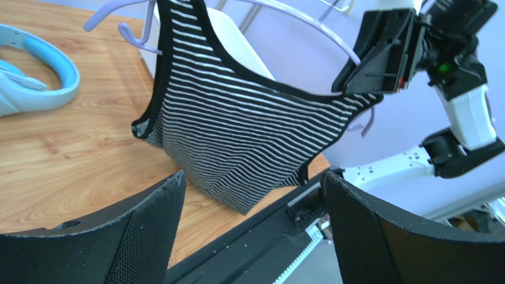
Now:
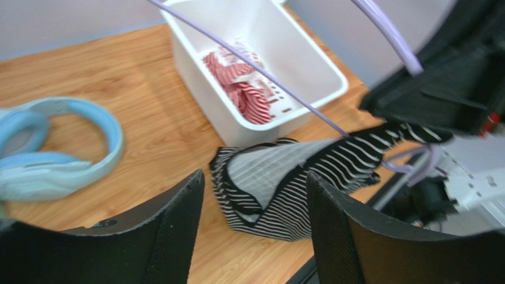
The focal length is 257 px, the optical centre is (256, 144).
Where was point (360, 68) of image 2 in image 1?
hidden
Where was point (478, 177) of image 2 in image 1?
[363, 167]
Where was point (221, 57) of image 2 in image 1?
hidden
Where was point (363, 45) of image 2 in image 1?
[293, 83]
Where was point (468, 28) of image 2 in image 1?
moved
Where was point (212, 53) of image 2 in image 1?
hidden
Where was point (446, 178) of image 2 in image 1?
[343, 170]
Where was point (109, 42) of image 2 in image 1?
[77, 12]
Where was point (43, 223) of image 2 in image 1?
out of view
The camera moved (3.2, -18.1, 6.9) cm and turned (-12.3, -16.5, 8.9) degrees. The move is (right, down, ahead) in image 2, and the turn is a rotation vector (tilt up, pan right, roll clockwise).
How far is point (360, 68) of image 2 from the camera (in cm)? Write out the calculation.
Match in image 1: hidden, so can't triangulate
Estimated depth ≈ 84.3 cm
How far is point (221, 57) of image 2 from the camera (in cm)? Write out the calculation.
Match in image 1: hidden, so can't triangulate
Estimated depth ≈ 51.8 cm
